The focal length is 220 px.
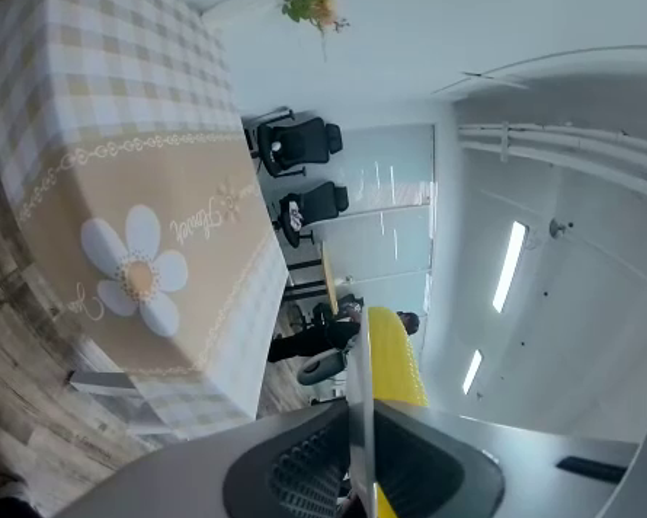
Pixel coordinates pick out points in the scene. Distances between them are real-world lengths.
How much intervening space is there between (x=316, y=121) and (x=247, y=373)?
103.29 inches

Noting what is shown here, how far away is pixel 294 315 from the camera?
11.049 feet

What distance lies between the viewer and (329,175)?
280.3 centimetres

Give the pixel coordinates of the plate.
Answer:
(361,380)

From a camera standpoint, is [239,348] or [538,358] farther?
[538,358]

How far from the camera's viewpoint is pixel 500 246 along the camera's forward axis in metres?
2.555

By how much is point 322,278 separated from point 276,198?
51.37 inches

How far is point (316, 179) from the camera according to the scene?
2822 millimetres

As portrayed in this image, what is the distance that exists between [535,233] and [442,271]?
1661 millimetres

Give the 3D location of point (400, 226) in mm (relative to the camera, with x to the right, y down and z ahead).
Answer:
(1119, -503, 3118)

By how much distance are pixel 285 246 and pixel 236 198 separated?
2.670m

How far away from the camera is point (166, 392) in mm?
330

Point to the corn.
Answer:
(393,354)

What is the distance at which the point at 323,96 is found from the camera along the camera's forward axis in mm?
1783

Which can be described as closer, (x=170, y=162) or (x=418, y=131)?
(x=170, y=162)

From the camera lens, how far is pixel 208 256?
40.9cm

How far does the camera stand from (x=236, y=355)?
41.1 centimetres

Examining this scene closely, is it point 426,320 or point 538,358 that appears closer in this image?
point 538,358

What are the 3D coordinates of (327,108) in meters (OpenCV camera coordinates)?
(0.012, -1.702, 2.304)
